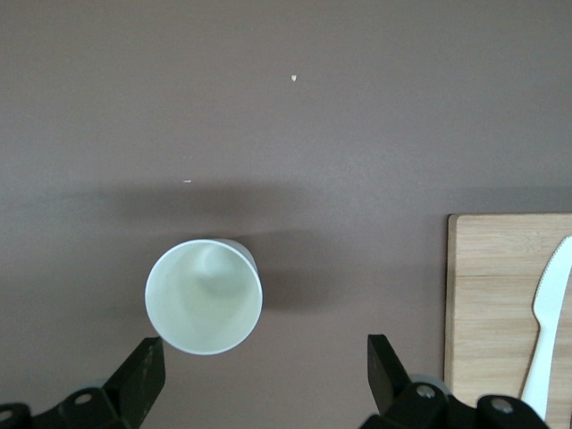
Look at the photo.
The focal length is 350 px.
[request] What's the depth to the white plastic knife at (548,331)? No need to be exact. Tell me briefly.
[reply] It's about 29 cm away.
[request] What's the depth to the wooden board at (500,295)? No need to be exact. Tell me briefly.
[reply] It's about 29 cm away.
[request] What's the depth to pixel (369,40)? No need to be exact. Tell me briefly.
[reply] It's about 29 cm away.
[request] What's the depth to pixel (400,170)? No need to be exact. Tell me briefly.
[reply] It's about 30 cm away.
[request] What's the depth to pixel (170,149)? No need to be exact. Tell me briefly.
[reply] It's about 29 cm away.
